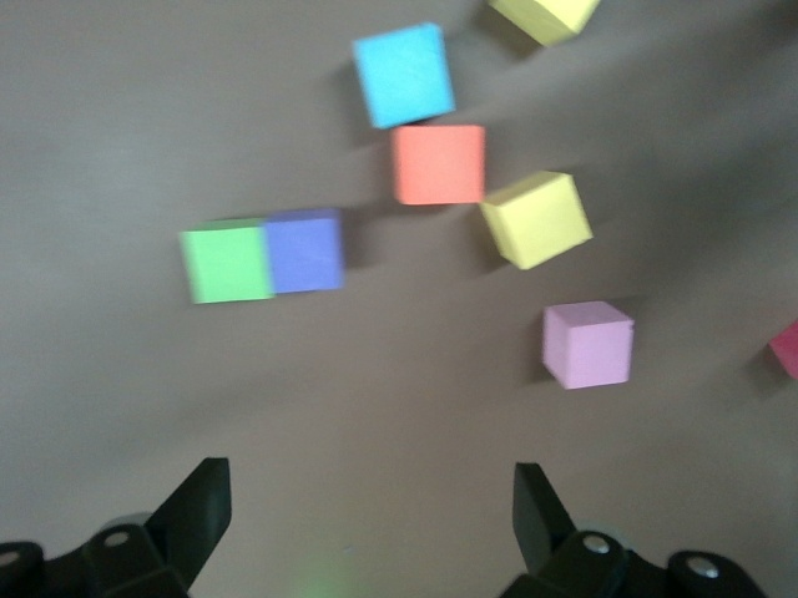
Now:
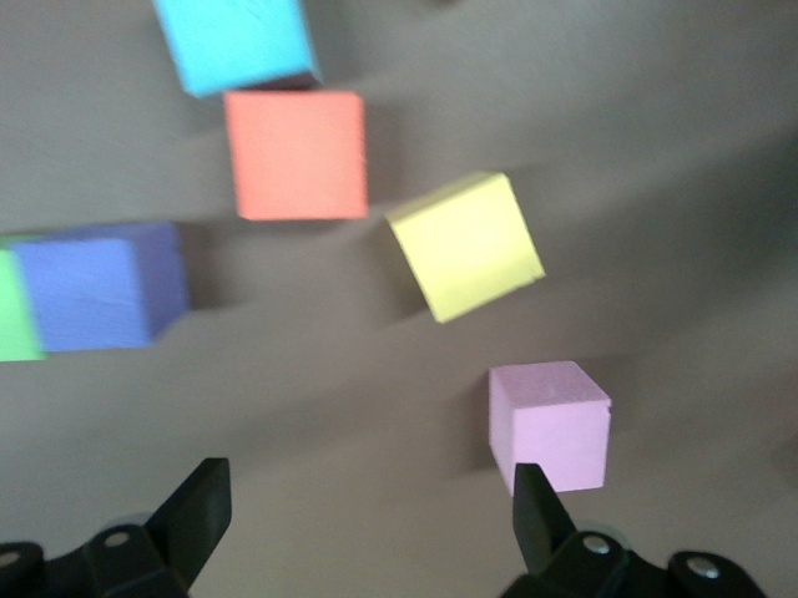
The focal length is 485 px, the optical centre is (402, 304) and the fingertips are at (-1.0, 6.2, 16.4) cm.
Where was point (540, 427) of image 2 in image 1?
[587, 340]
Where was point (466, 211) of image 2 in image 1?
[544, 198]
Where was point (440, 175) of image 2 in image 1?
[517, 173]
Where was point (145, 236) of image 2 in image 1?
[337, 216]
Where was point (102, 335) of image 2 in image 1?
[311, 281]
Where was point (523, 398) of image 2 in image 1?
[574, 321]
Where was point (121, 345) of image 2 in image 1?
[320, 288]
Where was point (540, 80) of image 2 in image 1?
[584, 109]
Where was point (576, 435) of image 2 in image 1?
[610, 346]
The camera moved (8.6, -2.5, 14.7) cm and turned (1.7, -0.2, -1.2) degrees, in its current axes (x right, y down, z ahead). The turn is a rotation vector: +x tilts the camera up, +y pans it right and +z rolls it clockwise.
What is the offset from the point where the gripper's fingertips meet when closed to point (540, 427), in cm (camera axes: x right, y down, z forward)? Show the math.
Same point in image 1: (587, 340)
Lens distortion: small
Corrected for the turn = (587, 340) rotated by (-1.7, 0.2, 1.2) degrees = (589, 358)
Shift in y = 358 - 427 = -69 px
Pixels from centre = 358 - 304 = 54 px
Depth = (focal length * move down - pixels from centre * move ahead) / shift = (485 * (-2.5) - 54 * 14.7) / (-69) = (-1212.5 - 793.8) / (-69) = -2006.3 / (-69) = 29.1 cm
Right of the camera = (x - centre x) * depth / focal length = (540 - 402) * 29.1 / 485 = 8.3 cm
Down from the camera = (y - centre y) * depth / focal length = (427 - 304) * 29.1 / 485 = 7.4 cm
From the fingertips = (right, down, depth) - fingertips = (8.3, 7.4, 29.1) - (-1.0, 6.2, 16.4) = (9.3, 1.2, 12.7) cm
Is that point where the fingertips would close? no
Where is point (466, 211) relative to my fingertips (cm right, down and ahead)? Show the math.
Same point in image 1: (544, 198)
Lens distortion: small
Corrected for the turn = (544, 198) rotated by (-1.7, 0.2, 1.2) degrees = (547, 216)
Shift in x = 547 - 466 = 81 px
Pixels from centre = 547 - 402 = 145 px
Depth = (focal length * move right - pixels from centre * move ahead) / shift = (485 * 8.6 - 145 * 14.7) / 81 = (4171 - 2131.5) / 81 = 2039.5 / 81 = 25.2 cm
Right of the camera = (x - centre x) * depth / focal length = (466 - 402) * 25.2 / 485 = 3.3 cm
Down from the camera = (y - centre y) * depth / focal length = (211 - 304) * 25.2 / 485 = -4.8 cm
From the fingertips = (right, down, depth) - fingertips = (3.3, -4.8, 25.2) - (-1.0, 6.2, 16.4) = (4.3, -11.0, 8.8) cm
Is that point where the fingertips would close? no
